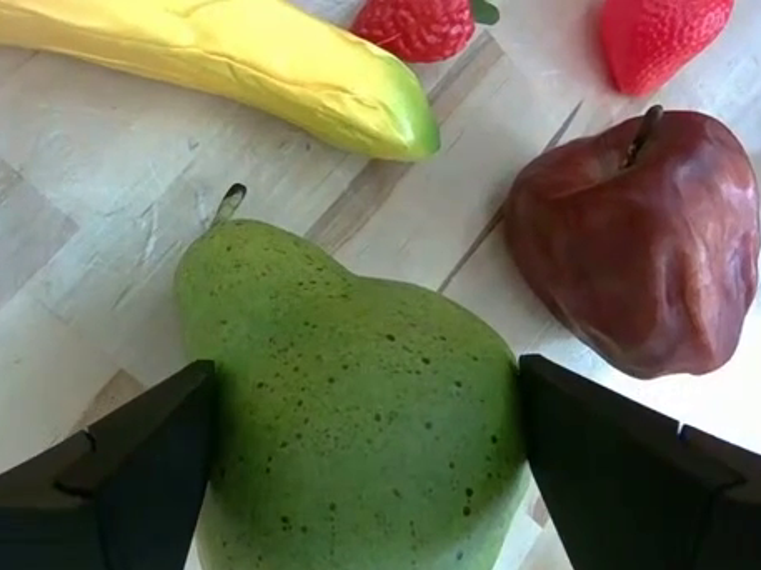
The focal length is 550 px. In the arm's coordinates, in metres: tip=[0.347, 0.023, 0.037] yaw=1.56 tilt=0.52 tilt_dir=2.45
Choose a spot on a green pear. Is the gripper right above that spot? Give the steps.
Green pear: pixel (355, 424)
Going straight down, the gripper lands at: (379, 389)
Error right in the picture ≈ -0.013 m
Error up in the picture ≈ -0.002 m
Picture right, in the arm's axes = (cos(yaw), sin(yaw)) = (cos(1.56), sin(1.56)) = (0.011, 1.000)
Picture up, in the arm's axes = (-sin(yaw), cos(yaw)) = (-1.000, 0.011)
Move = error right × picture right + error up × picture up = -0.013 × (0.011, 1.000) + (-0.002) × (-1.000, 0.011) = (0.002, -0.013) m
Goal = tip + move = (0.347, 0.023) + (0.002, -0.013) = (0.349, 0.010) m
Distance to move = √(0.002² + (-0.013)²) = 0.013 m
Lined up (within 0.02 m)? 0.013 < 0.02, so yes
